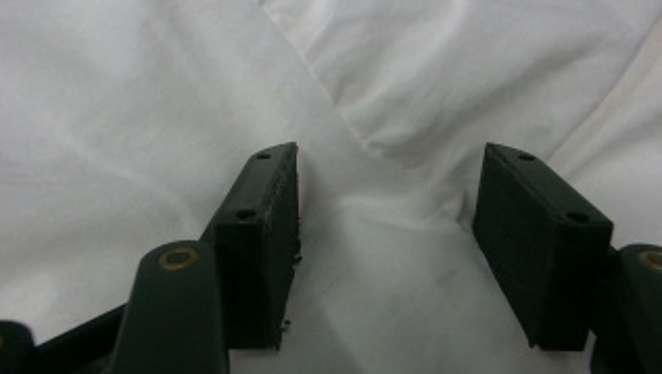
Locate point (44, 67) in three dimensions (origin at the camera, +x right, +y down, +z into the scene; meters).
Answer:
(-0.095, -0.040, 0.151)

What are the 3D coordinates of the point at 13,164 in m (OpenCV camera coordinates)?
(-0.089, -0.007, 0.129)

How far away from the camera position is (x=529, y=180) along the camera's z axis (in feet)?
0.272

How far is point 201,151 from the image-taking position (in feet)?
0.421

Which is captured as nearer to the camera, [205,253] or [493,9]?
[205,253]

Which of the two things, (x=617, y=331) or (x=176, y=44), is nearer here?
(x=617, y=331)

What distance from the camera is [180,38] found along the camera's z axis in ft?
0.493

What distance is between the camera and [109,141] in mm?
132

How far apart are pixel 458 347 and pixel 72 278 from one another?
93mm

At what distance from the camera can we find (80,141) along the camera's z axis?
0.133 m

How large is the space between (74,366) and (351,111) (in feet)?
0.296

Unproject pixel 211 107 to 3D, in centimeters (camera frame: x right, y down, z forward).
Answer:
(-3.5, -2.4, 13.6)

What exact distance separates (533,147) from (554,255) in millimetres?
63

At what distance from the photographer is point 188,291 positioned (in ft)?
0.207

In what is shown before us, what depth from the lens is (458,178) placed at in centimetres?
12.4

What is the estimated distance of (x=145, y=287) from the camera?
6.4 centimetres

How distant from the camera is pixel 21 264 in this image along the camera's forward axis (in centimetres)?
11.6

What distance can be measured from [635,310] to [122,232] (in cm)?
11.1

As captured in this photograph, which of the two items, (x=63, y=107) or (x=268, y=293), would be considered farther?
(x=63, y=107)

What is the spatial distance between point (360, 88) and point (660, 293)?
0.302ft
